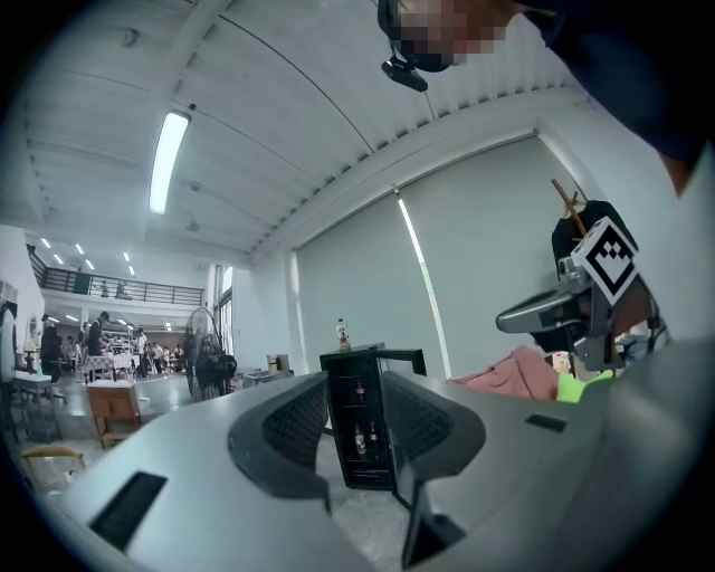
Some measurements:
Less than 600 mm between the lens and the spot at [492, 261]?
no
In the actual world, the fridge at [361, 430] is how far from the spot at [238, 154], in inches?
Looks like 110.1 in.
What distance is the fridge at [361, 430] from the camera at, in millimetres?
Approximately 1010 mm.
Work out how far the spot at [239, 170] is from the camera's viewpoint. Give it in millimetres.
Close to 1472 mm.
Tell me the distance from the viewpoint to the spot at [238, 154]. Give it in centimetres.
The spot at [238, 154] sits about 128.8 cm away.
